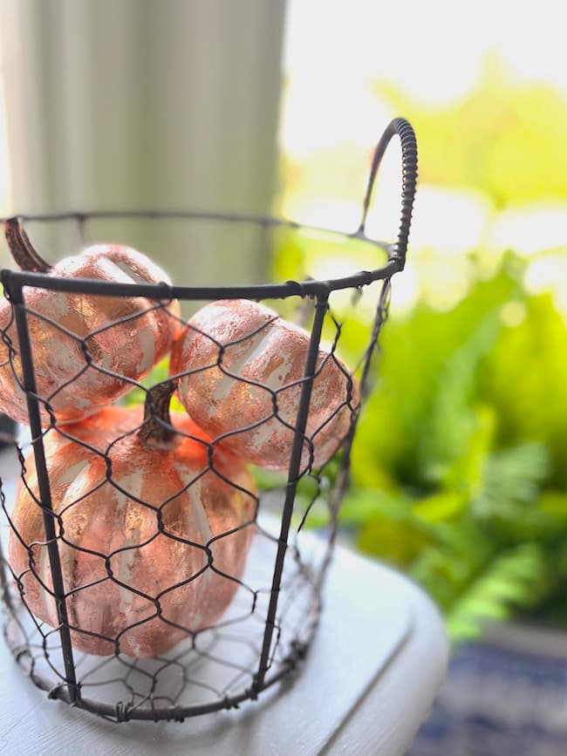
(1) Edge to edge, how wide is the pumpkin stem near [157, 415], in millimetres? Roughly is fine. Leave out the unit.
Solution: 10
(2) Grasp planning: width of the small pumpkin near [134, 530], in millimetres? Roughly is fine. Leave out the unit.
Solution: 90
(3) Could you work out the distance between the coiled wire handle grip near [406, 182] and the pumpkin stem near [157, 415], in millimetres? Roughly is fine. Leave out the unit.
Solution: 129
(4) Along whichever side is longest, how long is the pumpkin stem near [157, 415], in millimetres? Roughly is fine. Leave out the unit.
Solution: 24
